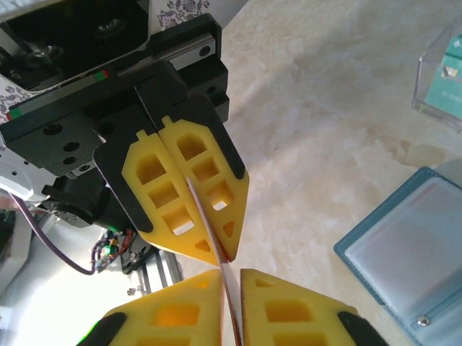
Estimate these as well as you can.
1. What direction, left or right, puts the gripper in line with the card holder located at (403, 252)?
right
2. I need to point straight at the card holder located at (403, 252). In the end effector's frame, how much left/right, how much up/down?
5.1 in to the right, then 2.8 in down
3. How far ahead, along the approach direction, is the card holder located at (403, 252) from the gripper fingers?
3.8 in
